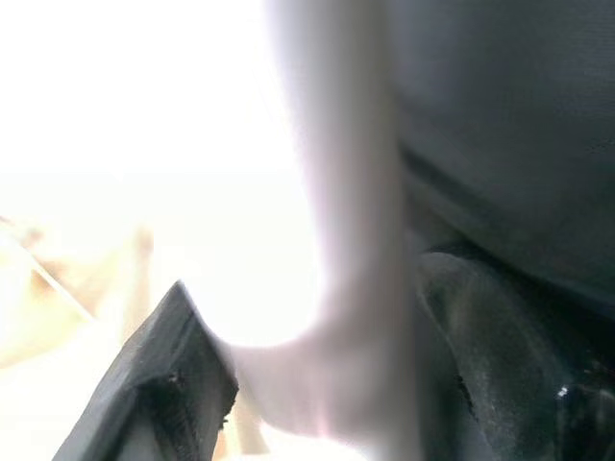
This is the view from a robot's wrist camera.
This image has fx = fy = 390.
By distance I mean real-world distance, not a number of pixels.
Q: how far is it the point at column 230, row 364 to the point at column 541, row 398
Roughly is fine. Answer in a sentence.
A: As the crow flies, the point at column 230, row 364 to the point at column 541, row 398 is 2 in.
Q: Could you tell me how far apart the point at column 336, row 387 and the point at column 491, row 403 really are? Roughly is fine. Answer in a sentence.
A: Measured point to point, the point at column 336, row 387 and the point at column 491, row 403 are 1 in apart.
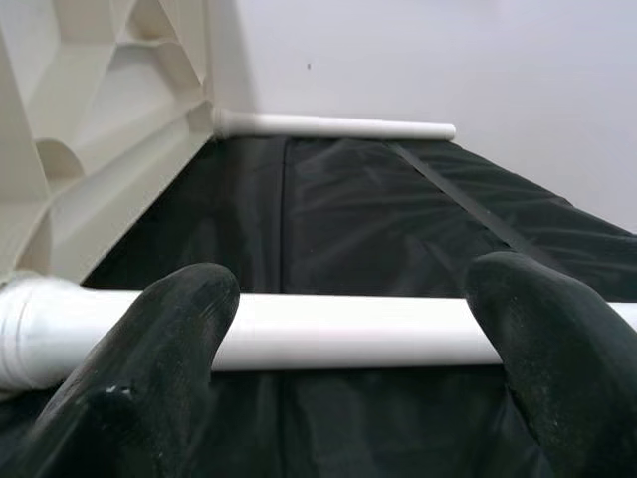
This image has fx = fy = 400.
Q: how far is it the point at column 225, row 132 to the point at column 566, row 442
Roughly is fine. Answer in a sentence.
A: As the crow flies, the point at column 225, row 132 to the point at column 566, row 442 is 23 in.
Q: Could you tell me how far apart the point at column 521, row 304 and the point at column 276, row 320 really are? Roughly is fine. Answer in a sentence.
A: Measured point to point, the point at column 521, row 304 and the point at column 276, row 320 are 4 in apart.
